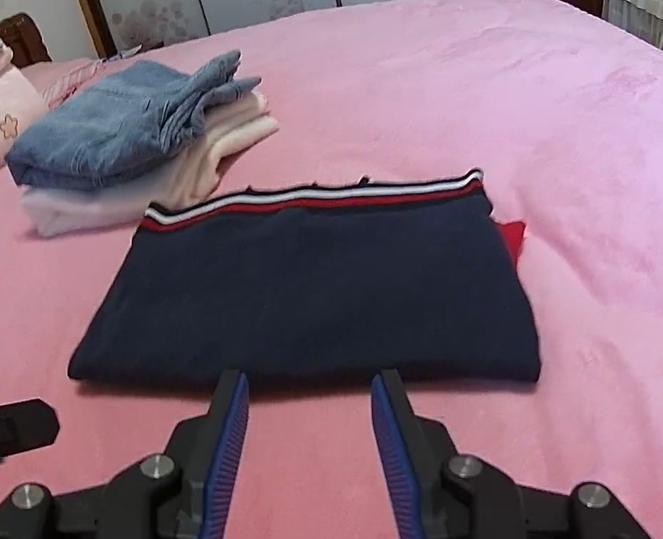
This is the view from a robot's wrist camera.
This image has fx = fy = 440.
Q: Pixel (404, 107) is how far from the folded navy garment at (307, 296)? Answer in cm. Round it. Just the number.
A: 34
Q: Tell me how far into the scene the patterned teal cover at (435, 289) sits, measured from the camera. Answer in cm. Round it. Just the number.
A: no patterned teal cover visible
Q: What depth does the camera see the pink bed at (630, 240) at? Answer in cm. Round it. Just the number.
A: 28
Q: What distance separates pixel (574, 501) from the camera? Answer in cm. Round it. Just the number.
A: 7
